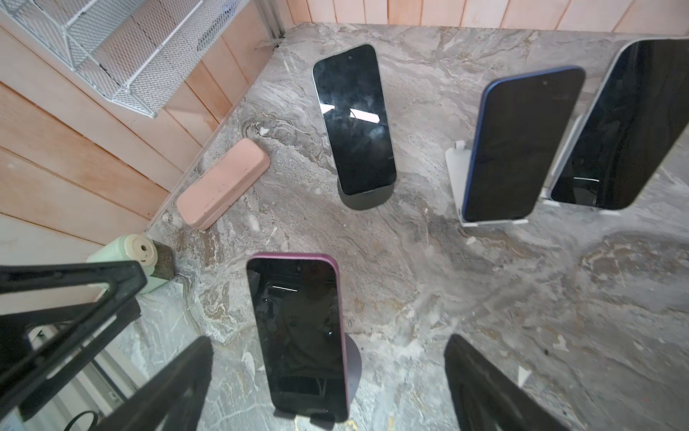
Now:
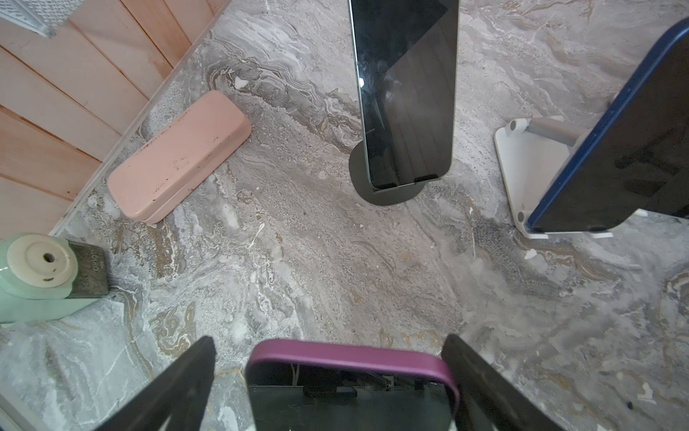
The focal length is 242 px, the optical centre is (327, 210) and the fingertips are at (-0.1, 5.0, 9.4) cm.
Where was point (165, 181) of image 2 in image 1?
[212, 200]
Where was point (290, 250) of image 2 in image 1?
[293, 244]
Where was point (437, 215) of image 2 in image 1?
[401, 215]
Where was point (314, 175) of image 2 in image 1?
[312, 191]
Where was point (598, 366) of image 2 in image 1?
[522, 322]
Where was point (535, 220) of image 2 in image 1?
[463, 212]
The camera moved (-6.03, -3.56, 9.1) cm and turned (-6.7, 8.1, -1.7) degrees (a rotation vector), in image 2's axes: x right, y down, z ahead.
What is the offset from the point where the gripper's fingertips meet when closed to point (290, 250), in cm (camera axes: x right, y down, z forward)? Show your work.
In image 1: (293, 244)
Lens distortion: small
With the camera's turn undone = (293, 244) rotated by (6.7, -8.1, 1.7) degrees = (257, 214)
Parallax in y = 214 - 250 = -36 px
Pixels from centre = 214 - 210 = 4 px
Depth = (focal length × move down - pixels from centre × move ahead) / parallax = (242 × (-3.56) - 4 × 9.1) / (-36) = (-861.52 - 36.4) / (-36) = -897.92 / (-36) = 24.9 cm
Right of the camera ≈ -3.9 cm
Down from the camera ≈ 3.9 cm
Offset = (right, down, depth) - fingertips = (-3.9, 3.9, 24.9) - (-0.1, 5.0, 9.4) = (-3.8, -1.1, 15.5) cm
Between the fingers? no
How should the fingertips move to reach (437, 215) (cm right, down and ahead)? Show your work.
In image 1: (401, 215)
Lens distortion: small
With the camera's turn undone = (401, 215) rotated by (6.7, -8.1, 1.7) degrees = (365, 189)
Parallax in x = 365 - 437 = -72 px
Pixels from centre = 365 - 327 = 38 px
Depth = (focal length × move right - pixels from centre × move ahead) / parallax = (242 × (-6.03) - 38 × 9.1) / (-72) = (-1459.26 - 345.8) / (-72) = -1805.06 / (-72) = 25.1 cm
Right of the camera = (x - centre x) × depth / focal length = (437 - 327) × 25.1 / 242 = 11.4 cm
Down from the camera = (y - centre y) × depth / focal length = (215 - 210) × 25.1 / 242 = 0.5 cm
Offset = (right, down, depth) - fingertips = (11.4, 0.5, 25.1) - (-0.1, 5.0, 9.4) = (11.5, -4.5, 15.7) cm
Between the fingers? no
